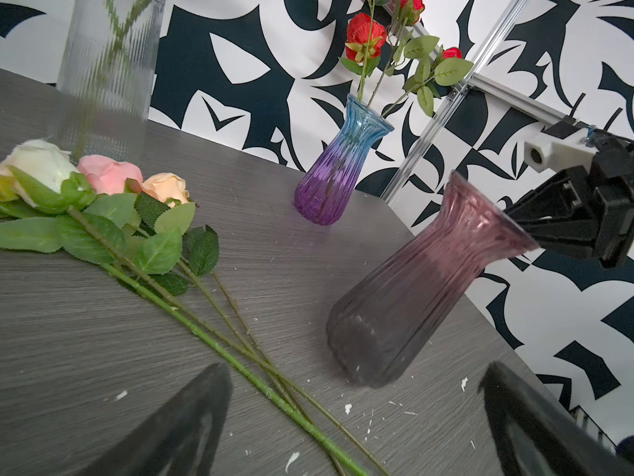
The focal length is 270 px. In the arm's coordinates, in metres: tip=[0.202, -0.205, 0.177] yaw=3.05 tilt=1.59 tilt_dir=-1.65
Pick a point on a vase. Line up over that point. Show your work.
Vase: pixel (326, 187)
Spot straight below the gripper: below the image
Offset right in the image ≈ -0.001 m
Offset up in the image ≈ 0.425 m
Image right, in the arm's axes = (cos(yaw), sin(yaw)) = (cos(3.05), sin(3.05)) = (-0.996, 0.091)
Image up, in the arm's axes = (-sin(yaw), cos(yaw)) = (-0.091, -0.996)
Move = offset right × image right + offset up × image up = -0.001 × (-0.996, 0.091) + 0.425 × (-0.091, -0.996) = (-0.038, -0.423) m
New position = tip + move = (0.202, -0.205) + (-0.038, -0.423) = (0.164, -0.628) m
Length of the move = √((-0.038)² + (-0.423)²) = 0.425 m
Lined up already (within 0.02 m)? 0.425 ≥ 0.02, so no
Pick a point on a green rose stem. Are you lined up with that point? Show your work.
Green rose stem: pixel (331, 447)
Spot straight below the gripper: below the image
Offset right in the image ≈ 0.081 m
Offset up in the image ≈ 0.070 m
Image right, in the arm's axes = (cos(yaw), sin(yaw)) = (cos(3.05), sin(3.05)) = (-0.996, 0.091)
Image up, in the arm's axes = (-sin(yaw), cos(yaw)) = (-0.091, -0.996)
Move = offset right × image right + offset up × image up = 0.081 × (-0.996, 0.091) + 0.070 × (-0.091, -0.996) = (-0.087, -0.062) m
New position = tip + move = (0.202, -0.205) + (-0.087, -0.062) = (0.115, -0.267) m
Length of the move = √((-0.087)² + (-0.062)²) = 0.107 m
Lined up (within 0.02 m)? 0.107 ≥ 0.02, so no
